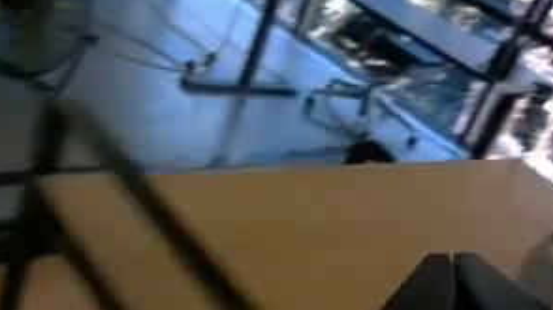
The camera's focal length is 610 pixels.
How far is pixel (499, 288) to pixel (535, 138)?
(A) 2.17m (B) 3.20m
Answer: (B)
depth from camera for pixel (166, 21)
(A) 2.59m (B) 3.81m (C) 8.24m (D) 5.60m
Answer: (B)
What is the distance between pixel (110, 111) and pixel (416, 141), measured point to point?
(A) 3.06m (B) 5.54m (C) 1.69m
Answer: (C)
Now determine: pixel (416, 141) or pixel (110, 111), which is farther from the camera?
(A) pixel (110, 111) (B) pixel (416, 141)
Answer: (B)
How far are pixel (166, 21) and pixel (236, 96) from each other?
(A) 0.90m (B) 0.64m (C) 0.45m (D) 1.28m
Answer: (A)
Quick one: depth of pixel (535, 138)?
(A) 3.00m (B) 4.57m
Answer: (A)
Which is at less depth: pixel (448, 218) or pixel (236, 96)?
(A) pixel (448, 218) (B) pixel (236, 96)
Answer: (A)
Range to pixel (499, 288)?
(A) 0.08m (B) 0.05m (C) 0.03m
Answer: (A)
